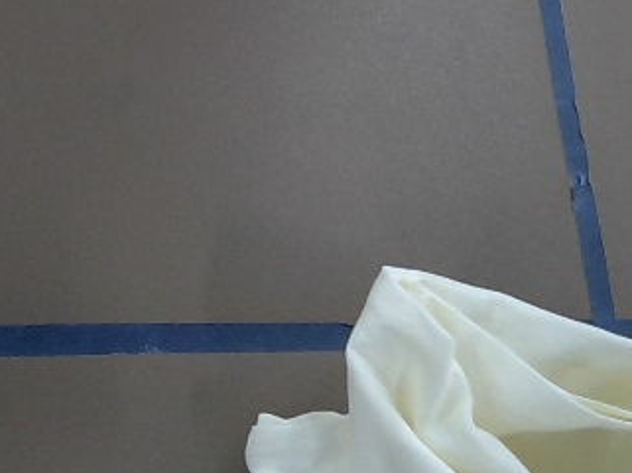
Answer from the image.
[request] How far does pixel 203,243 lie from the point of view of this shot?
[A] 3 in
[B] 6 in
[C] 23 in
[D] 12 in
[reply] [D] 12 in
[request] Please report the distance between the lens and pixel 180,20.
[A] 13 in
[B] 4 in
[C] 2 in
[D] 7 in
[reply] [A] 13 in
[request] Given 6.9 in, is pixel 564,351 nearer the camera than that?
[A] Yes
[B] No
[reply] [B] No
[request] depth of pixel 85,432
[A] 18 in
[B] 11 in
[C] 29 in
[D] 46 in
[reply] [B] 11 in
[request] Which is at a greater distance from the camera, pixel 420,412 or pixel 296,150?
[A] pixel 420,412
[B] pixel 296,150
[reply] [B] pixel 296,150
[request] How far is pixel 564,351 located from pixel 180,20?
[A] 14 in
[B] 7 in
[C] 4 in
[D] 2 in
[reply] [B] 7 in
